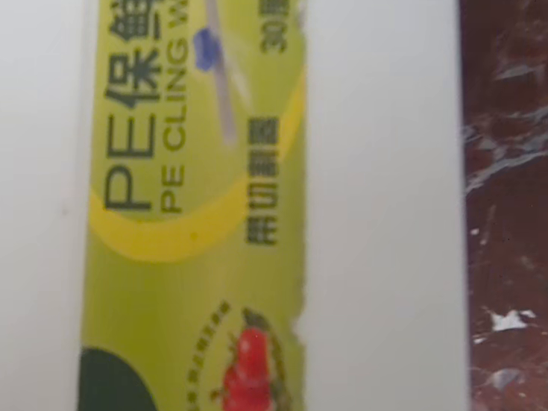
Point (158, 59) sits 7 cm from the camera.
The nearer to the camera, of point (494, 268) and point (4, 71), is point (4, 71).
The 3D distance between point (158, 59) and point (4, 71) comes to 2 cm.
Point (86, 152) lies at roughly 7 cm from the camera.
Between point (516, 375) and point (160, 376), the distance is 22 cm.
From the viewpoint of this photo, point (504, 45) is 24 cm away.
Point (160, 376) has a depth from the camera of 7 cm.
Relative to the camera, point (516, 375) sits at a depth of 25 cm.
